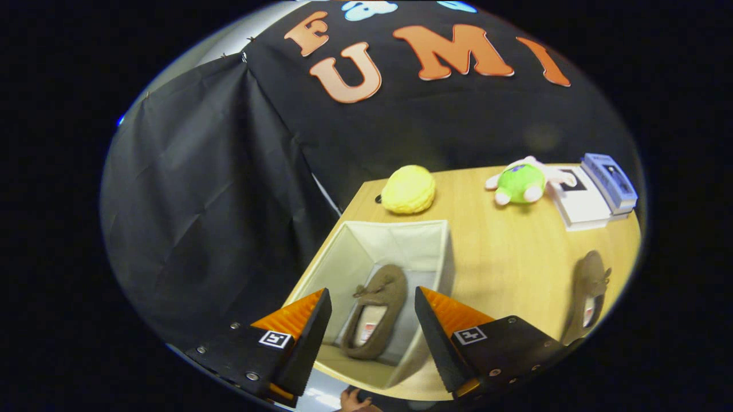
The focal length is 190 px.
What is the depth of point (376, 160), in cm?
86.8
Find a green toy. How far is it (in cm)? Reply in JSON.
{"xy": [521, 182], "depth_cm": 32.7}
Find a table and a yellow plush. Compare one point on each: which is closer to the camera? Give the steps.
Table: pixel (504, 258), depth ≈ 31.5 cm
Yellow plush: pixel (408, 189), depth ≈ 48.5 cm
Compare the depths: 31.5 < 48.5
Closer: table
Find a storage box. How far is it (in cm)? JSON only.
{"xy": [395, 241], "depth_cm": 30.6}
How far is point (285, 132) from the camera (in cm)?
80.4
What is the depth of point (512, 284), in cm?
26.1
